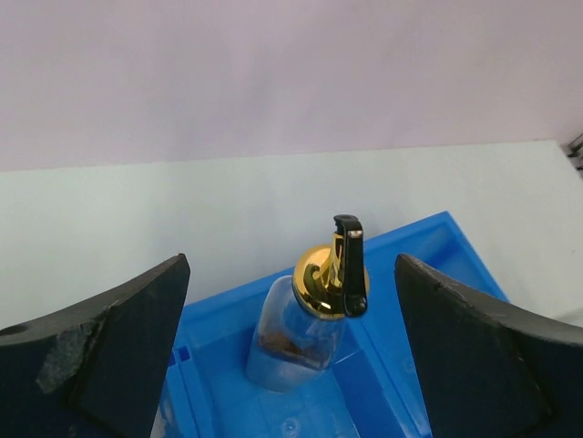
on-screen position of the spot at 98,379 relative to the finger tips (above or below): below
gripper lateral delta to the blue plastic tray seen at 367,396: right: 3 in
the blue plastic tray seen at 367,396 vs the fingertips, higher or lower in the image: lower
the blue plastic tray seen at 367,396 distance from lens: 12 in
